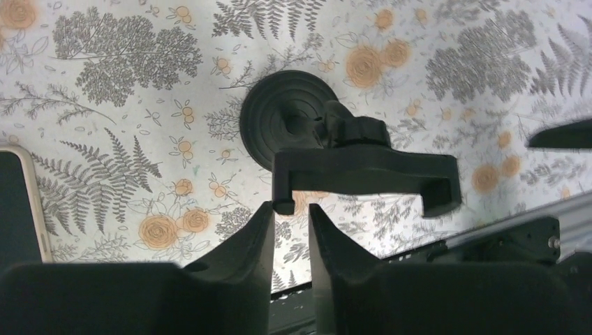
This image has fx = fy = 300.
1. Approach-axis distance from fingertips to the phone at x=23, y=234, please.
57 millimeters
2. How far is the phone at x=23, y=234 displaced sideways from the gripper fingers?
left by 266 millimeters
